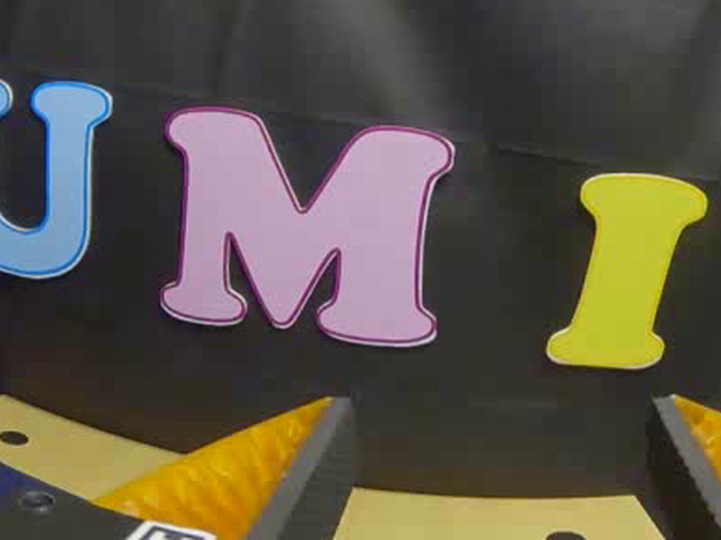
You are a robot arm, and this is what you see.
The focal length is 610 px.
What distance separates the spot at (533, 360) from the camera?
about 66.3 centimeters
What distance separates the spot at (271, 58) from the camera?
about 57.4 centimeters
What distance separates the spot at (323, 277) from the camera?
about 65.2 centimeters
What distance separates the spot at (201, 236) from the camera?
about 64.9 centimeters
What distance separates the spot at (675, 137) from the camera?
about 55.8 centimeters
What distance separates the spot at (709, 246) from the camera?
about 59.1 centimeters
